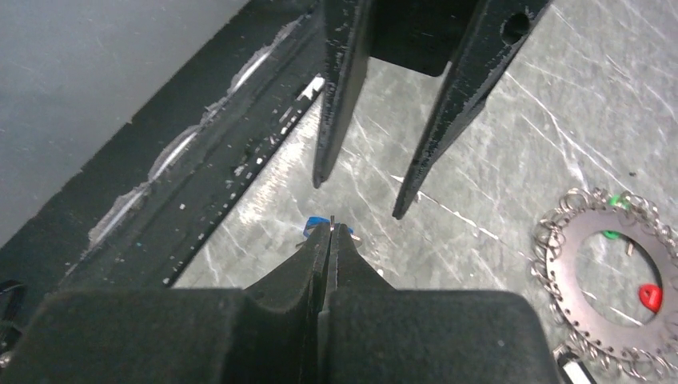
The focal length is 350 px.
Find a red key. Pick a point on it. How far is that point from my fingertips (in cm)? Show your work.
Where the fingertips would meet: at (331, 234), depth ≈ 14.9 cm
Red key: at (651, 291), depth ≈ 31.7 cm
Forward = object depth − fingertip depth = 31.7 − 14.9 = 16.8 cm
Right of the fingertips ≈ 28.8 cm
Down from the fingertips ≈ 7.5 cm
Distance = √(forward² + right² + down²) = √(16.8² + 28.8² + 7.5²) = 34.2 cm
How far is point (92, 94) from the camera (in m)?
0.305
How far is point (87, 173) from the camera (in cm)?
28.0
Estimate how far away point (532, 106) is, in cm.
37.6
